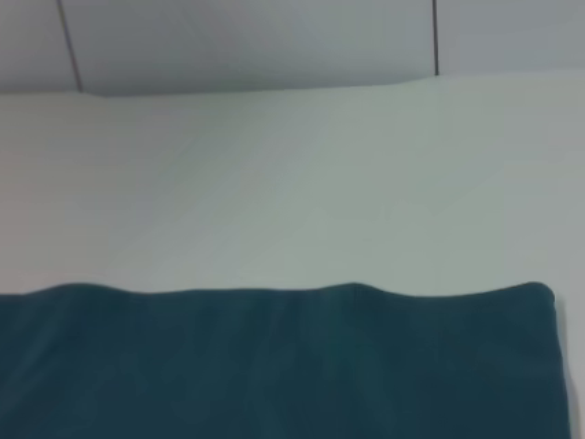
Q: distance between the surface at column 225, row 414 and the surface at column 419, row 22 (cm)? 52.0 centimeters
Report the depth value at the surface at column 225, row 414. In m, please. 0.405 meters
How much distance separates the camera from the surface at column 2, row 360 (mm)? 475 millimeters
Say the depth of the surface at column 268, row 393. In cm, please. 41.6 centimeters
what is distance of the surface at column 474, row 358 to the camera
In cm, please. 41.8 centimeters
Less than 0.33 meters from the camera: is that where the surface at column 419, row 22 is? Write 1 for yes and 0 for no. 0
